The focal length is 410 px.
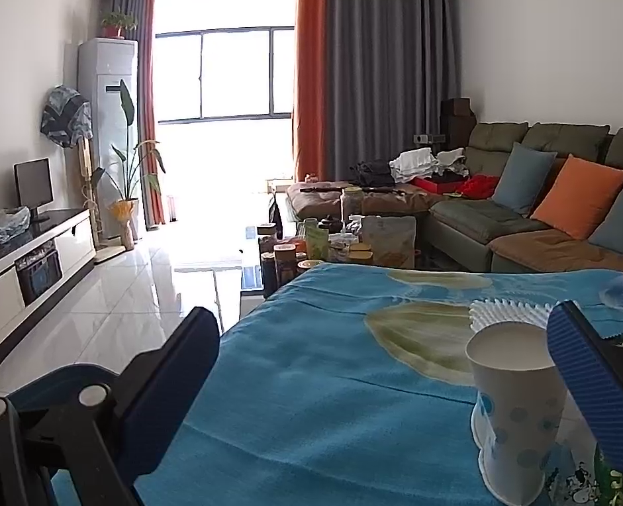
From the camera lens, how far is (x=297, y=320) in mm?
377

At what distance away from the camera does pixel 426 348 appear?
1.048 ft

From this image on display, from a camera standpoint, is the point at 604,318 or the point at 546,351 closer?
the point at 546,351

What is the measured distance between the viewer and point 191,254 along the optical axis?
2917 millimetres

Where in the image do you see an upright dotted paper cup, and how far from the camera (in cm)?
[515,415], 15.5 cm

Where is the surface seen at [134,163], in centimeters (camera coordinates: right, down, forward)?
(-151.8, -69.0, 315.7)

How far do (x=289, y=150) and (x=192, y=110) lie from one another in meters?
1.048

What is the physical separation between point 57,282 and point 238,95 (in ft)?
8.129

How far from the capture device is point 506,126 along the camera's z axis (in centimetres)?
254.5

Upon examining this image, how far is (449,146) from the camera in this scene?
3.317 metres

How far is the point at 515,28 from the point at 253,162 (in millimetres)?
2678

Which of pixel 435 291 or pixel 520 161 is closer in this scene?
pixel 435 291

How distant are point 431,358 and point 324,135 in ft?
11.320

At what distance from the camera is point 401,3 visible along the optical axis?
3.269 metres

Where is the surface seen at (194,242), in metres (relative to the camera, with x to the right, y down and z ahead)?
(-0.945, -0.067, 3.200)

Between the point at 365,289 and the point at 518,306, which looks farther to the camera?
the point at 365,289

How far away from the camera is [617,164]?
1.526 metres

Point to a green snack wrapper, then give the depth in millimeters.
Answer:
(576, 489), 145 millimeters

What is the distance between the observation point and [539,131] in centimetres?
215.5
